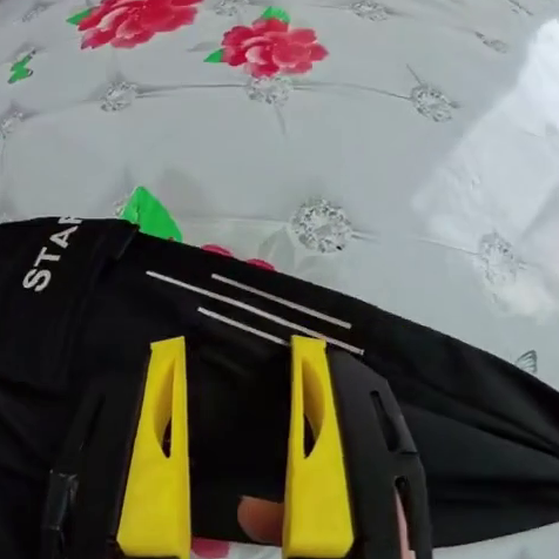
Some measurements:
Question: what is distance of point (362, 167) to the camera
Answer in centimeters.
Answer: Seen from the camera, point (362, 167) lies at a depth of 22.7 centimeters.

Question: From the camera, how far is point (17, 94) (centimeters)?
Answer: In this image, the depth of point (17, 94) is roughly 26.8 centimeters.

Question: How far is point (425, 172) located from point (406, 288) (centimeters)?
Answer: The distance separating point (425, 172) and point (406, 288) is roughly 8.9 centimeters.

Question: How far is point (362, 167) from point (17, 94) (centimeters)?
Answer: Point (362, 167) and point (17, 94) are 36.4 centimeters apart.

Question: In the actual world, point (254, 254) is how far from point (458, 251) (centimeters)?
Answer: Going straight from point (254, 254) to point (458, 251) covers 13.8 centimeters.

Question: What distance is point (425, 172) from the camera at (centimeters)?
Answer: Along the camera's viewing axis, point (425, 172) is 22.7 centimeters out.

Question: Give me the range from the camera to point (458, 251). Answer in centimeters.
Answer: Relative to the camera, point (458, 251) sits at a depth of 21.3 centimeters.

